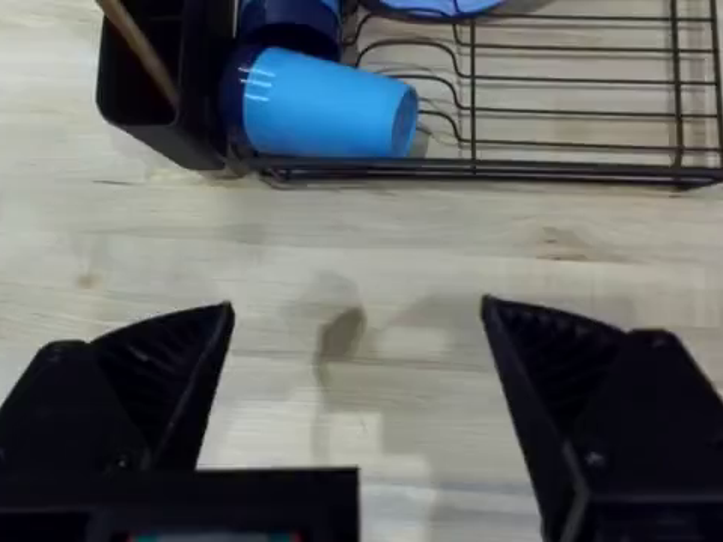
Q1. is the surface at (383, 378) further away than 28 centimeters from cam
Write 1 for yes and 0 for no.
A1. 1

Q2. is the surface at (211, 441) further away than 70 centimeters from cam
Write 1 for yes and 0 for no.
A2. 0

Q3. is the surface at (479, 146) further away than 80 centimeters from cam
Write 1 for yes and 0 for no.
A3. 0

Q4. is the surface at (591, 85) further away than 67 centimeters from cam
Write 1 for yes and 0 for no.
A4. 0

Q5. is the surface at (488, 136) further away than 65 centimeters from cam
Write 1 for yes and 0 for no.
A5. 0

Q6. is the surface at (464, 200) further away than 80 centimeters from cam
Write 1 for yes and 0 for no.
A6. 0

